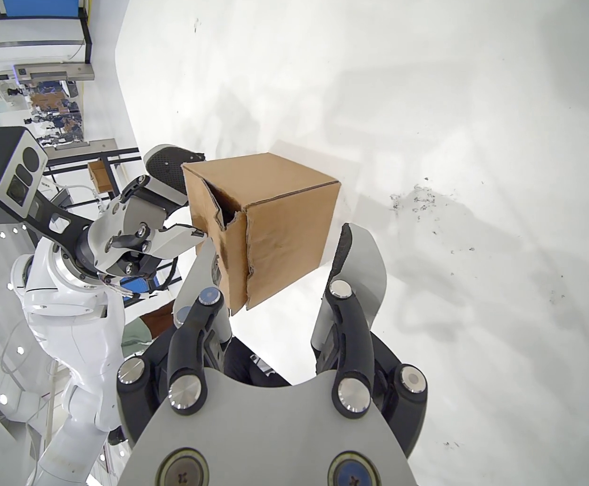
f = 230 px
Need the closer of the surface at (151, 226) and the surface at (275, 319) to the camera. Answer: The surface at (151, 226) sits closer.
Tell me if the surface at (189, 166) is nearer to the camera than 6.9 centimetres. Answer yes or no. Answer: no
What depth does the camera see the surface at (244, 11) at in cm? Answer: Estimated at 15.9 centimetres.
